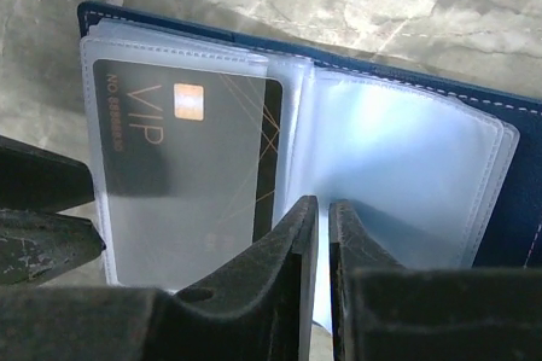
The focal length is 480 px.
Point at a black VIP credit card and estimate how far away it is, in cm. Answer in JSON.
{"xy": [190, 138], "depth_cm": 14.4}
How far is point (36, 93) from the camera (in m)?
0.187
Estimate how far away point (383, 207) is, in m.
0.138
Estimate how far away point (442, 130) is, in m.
0.125
